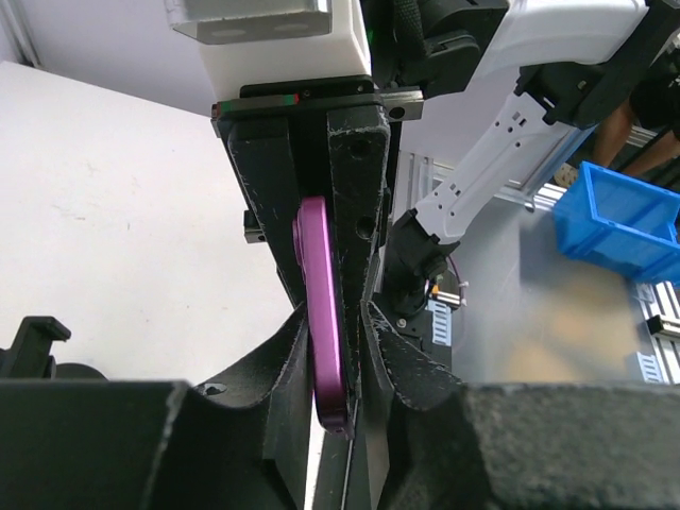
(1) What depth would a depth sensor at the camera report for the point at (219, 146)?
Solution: 75.5cm.
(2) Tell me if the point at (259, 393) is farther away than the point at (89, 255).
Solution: No.
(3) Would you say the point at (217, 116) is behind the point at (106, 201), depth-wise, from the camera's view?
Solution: No.
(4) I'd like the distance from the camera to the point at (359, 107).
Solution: 14.3cm.
